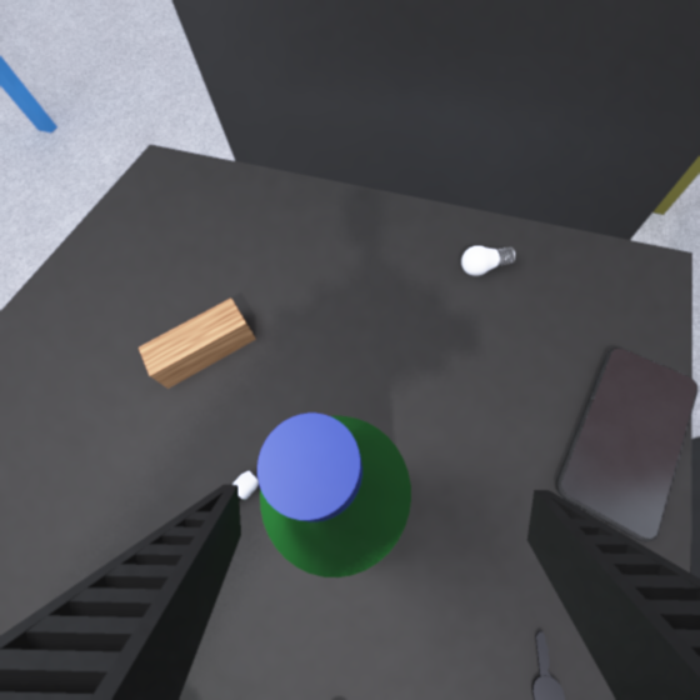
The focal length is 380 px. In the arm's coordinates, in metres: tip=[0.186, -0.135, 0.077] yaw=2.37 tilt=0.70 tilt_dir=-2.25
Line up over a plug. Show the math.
Plug: at (246, 484)
Going straight down, the gripper lands at: (384, 517)
Offset right in the image ≈ -0.110 m
Offset up in the image ≈ 0.030 m
Image right, in the arm's axes = (cos(yaw), sin(yaw)) = (cos(2.37), sin(2.37)) = (-0.717, 0.697)
Image up, in the arm's axes = (-sin(yaw), cos(yaw)) = (-0.697, -0.717)
Move = offset right × image right + offset up × image up = -0.110 × (-0.717, 0.697) + 0.030 × (-0.697, -0.717) = (0.058, -0.098) m
Target = tip + move = (0.186, -0.135) + (0.058, -0.098) = (0.244, -0.233) m
Length of the move = √(0.058² + (-0.098)²) = 0.114 m
Lined up already (within 0.02 m)? 0.114 ≥ 0.02, so no
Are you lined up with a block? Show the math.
Block: at (196, 344)
Going straight down, the gripper lands at: (384, 517)
Offset right in the image ≈ -0.167 m
Offset up in the image ≈ 0.147 m
Image right, in the arm's axes = (cos(yaw), sin(yaw)) = (cos(2.37), sin(2.37)) = (-0.717, 0.697)
Image up, in the arm's axes = (-sin(yaw), cos(yaw)) = (-0.697, -0.717)
Move = offset right × image right + offset up × image up = -0.167 × (-0.717, 0.697) + 0.147 × (-0.697, -0.717) = (0.017, -0.222) m
Target = tip + move = (0.186, -0.135) + (0.017, -0.222) = (0.203, -0.357) m
Length of the move = √(0.017² + (-0.222)²) = 0.223 m
Lined up (within 0.02 m)? 0.223 ≥ 0.02, so no
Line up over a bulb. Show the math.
Bulb: at (485, 259)
Going straight down, the gripper lands at: (384, 517)
Offset right in the image ≈ 0.102 m
Offset up in the image ≈ 0.238 m
Image right, in the arm's axes = (cos(yaw), sin(yaw)) = (cos(2.37), sin(2.37)) = (-0.717, 0.697)
Image up, in the arm's axes = (-sin(yaw), cos(yaw)) = (-0.697, -0.717)
Move = offset right × image right + offset up × image up = 0.102 × (-0.717, 0.697) + 0.238 × (-0.697, -0.717) = (-0.239, -0.100) m
Target = tip + move = (0.186, -0.135) + (-0.239, -0.100) = (-0.053, -0.235) m
Length of the move = √((-0.239)² + (-0.100)²) = 0.259 m
Lined up already (within 0.02 m)? 0.259 ≥ 0.02, so no
